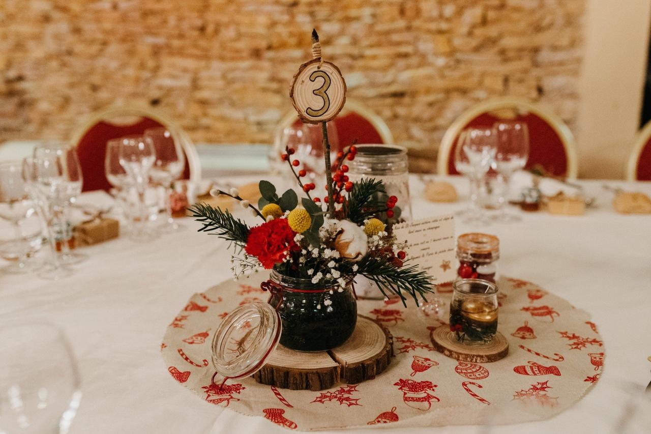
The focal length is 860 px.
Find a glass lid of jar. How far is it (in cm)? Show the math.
Position in the image: (245, 339)
Edge pixels: (219, 374), (271, 306)
Span in pixels = sqrt((271 - 219)^2 + (374 - 306)^2) = 86 px
Real span ≈ 9.6 cm
Distance from the camera = focal length * real span / span in pixels = 860 * 9.6 / 86 = 96.0 cm
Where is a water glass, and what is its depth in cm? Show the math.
Position in the image: (167, 168)
Edge pixels: (163, 127), (171, 229)
Span in pixels = sqrt((171 - 163)^2 + (229 - 127)^2) = 102 px
Real span ≈ 18.7 cm
Distance from the camera = focal length * real span / span in pixels = 860 * 18.7 / 102 = 157.7 cm
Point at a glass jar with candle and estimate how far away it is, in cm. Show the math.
Position in the image: (385, 173)
Edge pixels: (367, 144), (409, 220)
Span in pixels = sqrt((409 - 367)^2 + (220 - 144)^2) = 87 px
Real span ≈ 11.9 cm
Distance from the camera = focal length * real span / span in pixels = 860 * 11.9 / 87 = 117.6 cm
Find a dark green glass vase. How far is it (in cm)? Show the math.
Position in the image: (313, 313)
Edge pixels: (272, 293), (352, 331)
Span in pixels = sqrt((352 - 272)^2 + (331 - 293)^2) = 89 px
Real span ≈ 10.2 cm
Distance from the camera = focal length * real span / span in pixels = 860 * 10.2 / 89 = 98.6 cm
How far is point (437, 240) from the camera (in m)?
1.16
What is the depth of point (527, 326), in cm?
110.0
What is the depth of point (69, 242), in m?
1.42
